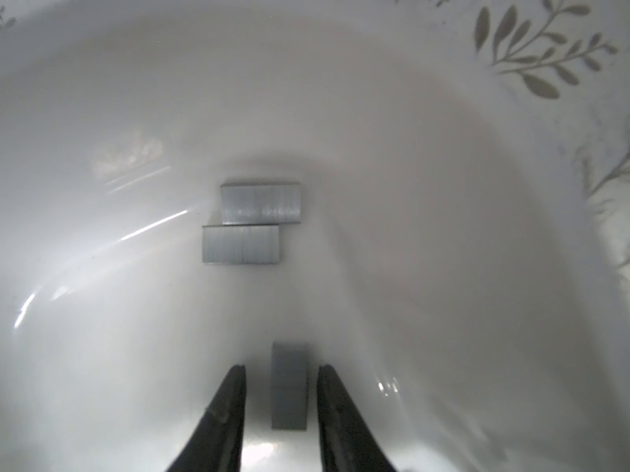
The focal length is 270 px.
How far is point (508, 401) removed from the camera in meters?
0.10

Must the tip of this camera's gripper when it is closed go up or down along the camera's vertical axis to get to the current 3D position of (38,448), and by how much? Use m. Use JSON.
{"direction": "down", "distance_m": 0.029}

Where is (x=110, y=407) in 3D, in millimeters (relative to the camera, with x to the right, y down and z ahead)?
(-77, 61, 92)

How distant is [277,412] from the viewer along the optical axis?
96mm

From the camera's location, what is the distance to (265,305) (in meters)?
0.10

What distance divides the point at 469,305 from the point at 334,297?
0.05 metres

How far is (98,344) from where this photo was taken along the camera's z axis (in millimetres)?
90

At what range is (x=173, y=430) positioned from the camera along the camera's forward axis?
94mm

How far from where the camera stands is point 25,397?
89 millimetres

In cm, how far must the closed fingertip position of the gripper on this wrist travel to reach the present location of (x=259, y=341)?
1.4

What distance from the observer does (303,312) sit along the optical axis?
0.10 meters

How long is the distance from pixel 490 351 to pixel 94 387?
145 mm

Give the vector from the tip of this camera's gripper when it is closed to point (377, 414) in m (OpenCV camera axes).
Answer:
(0.035, 0.012, 0.006)

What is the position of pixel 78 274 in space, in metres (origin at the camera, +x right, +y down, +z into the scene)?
(-0.087, 0.013, 0.088)

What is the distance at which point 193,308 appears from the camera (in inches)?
3.65

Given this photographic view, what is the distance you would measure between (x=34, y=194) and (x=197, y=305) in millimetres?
73

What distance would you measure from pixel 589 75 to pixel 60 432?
9.02 inches

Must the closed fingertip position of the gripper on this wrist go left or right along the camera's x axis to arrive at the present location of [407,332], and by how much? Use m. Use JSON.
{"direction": "right", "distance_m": 0.045}

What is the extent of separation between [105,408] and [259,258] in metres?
0.08

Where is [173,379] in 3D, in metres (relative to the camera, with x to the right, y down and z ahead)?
(-0.052, 0.050, 0.093)

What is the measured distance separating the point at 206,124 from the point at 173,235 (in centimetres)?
4.0

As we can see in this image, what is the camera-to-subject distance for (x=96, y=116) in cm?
8.8
